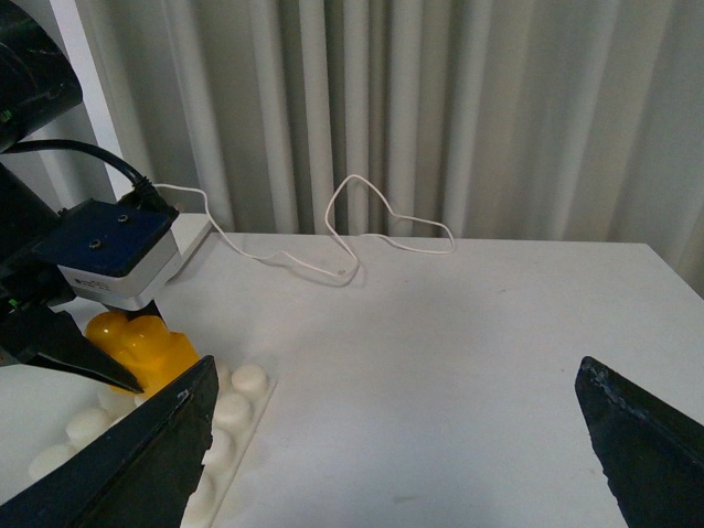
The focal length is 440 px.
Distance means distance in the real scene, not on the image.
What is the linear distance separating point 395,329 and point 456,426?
121 mm

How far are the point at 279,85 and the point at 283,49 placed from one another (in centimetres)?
4.3

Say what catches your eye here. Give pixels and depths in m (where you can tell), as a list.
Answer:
- yellow block [144, 346]: 0.266 m
- thin white cable [331, 207]

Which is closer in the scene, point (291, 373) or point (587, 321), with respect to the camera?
point (291, 373)

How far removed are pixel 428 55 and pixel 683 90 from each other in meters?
0.296

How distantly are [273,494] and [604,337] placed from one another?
326 millimetres

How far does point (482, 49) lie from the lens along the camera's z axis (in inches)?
19.23

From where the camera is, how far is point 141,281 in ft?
0.713

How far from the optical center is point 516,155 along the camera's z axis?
57.2 centimetres

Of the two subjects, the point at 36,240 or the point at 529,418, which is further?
the point at 529,418

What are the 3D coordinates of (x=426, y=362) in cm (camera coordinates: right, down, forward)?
(6.6, 8.7, 38.7)

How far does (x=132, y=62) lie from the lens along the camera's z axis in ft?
1.840

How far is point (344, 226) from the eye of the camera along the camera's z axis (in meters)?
0.617

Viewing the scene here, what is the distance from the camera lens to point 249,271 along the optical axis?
52.2 centimetres

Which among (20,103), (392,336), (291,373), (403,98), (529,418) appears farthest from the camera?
(403,98)

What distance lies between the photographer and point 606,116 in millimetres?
530

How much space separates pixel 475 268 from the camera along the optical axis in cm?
52.3

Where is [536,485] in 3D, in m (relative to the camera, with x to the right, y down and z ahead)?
(0.122, 0.146, 0.285)
